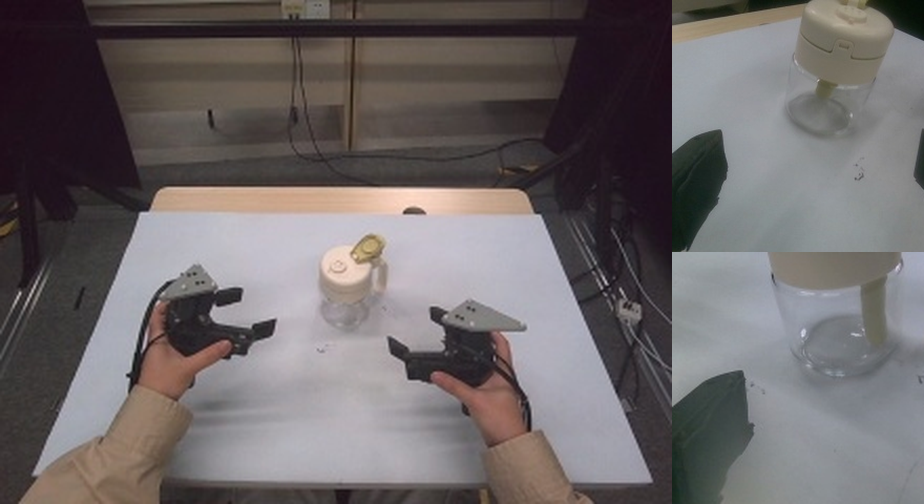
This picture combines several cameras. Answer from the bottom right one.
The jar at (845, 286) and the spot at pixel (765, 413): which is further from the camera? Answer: The spot at pixel (765, 413)
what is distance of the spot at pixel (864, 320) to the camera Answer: 18.2 cm
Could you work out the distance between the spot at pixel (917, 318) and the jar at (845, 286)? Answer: 11.5 cm
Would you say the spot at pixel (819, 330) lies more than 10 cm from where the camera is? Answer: Yes
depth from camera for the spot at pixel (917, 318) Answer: 24.3 cm
